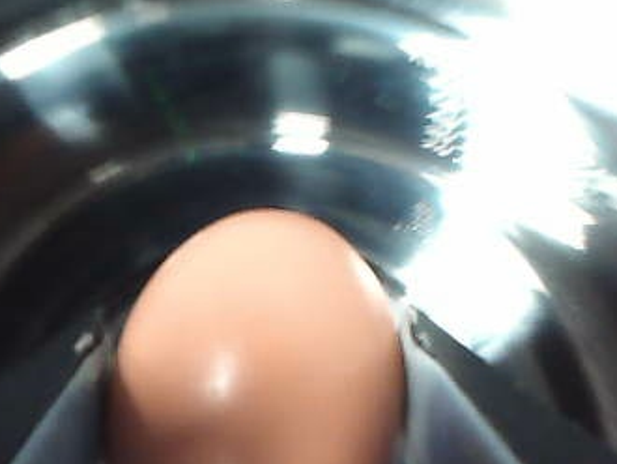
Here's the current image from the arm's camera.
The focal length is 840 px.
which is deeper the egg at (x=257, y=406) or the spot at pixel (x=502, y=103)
the spot at pixel (x=502, y=103)

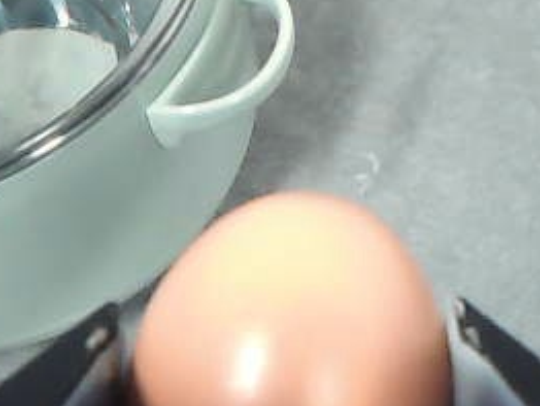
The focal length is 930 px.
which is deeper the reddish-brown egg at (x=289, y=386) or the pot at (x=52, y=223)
the pot

